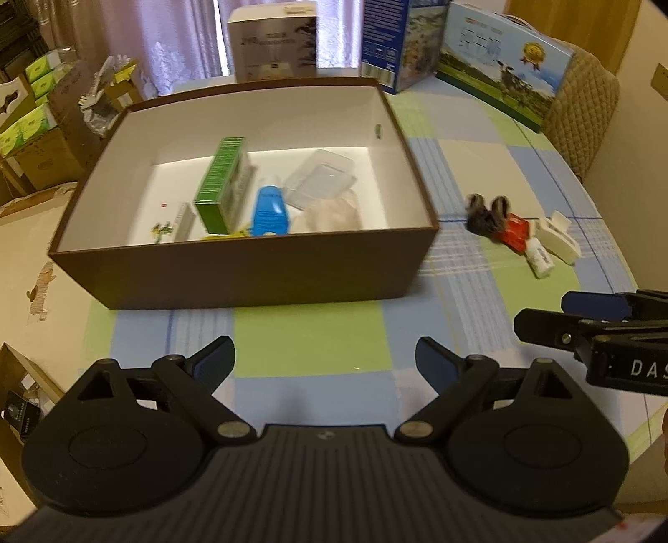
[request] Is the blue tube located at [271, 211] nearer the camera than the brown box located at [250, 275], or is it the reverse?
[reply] The brown box sits closer.
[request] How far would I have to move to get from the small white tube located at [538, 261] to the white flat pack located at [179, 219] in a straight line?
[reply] 43.5 centimetres
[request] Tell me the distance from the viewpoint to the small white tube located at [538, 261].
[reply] Somewhere near 32.0 centimetres.
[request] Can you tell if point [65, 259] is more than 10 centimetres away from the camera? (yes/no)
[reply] Yes.
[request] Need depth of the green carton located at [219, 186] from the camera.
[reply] 31.8 centimetres.
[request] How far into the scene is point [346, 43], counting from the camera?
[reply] That's 120.8 centimetres.
